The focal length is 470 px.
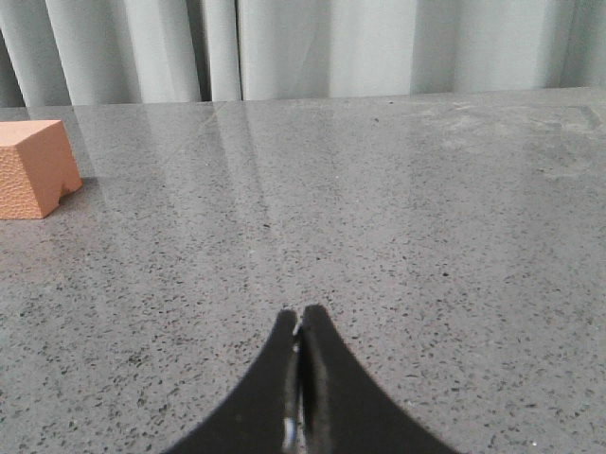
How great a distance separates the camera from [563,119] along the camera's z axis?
49.4cm

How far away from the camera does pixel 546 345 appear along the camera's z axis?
21.3 centimetres

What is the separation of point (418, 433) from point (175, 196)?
344mm

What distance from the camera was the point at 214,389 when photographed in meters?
0.202

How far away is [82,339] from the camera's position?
0.775 ft

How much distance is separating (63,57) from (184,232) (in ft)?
1.539

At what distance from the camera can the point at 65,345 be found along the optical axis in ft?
0.764

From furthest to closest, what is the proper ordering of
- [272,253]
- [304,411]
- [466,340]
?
[272,253], [466,340], [304,411]

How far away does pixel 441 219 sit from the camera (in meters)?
0.321

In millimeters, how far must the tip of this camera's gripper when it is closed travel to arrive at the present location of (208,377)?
109

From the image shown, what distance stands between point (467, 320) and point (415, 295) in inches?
1.16

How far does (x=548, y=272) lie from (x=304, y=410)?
213 mm

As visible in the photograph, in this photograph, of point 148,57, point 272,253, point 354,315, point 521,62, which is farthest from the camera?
point 148,57

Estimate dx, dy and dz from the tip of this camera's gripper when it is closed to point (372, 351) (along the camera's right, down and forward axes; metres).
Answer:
(0.031, 0.031, 0.100)

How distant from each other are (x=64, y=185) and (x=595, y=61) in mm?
637

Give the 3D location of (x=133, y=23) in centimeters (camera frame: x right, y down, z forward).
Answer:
(-22.3, -25.8, 62.9)

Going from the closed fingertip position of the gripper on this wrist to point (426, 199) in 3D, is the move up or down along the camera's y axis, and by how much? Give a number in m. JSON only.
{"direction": "up", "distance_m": 0.045}

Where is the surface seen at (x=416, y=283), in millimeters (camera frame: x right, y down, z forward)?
(64, 37, 259)

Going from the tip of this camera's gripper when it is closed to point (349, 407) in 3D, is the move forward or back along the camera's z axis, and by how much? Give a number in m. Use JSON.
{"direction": "back", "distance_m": 0.045}

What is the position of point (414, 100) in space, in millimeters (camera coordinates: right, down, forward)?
(147, -148, 600)

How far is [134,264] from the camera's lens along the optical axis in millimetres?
295

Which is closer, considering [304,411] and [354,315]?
[304,411]

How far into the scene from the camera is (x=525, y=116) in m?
0.512

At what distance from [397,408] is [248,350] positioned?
0.158 m

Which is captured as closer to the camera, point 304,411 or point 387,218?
point 304,411

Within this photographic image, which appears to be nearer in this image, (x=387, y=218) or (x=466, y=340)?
(x=466, y=340)

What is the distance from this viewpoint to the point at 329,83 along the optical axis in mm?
650
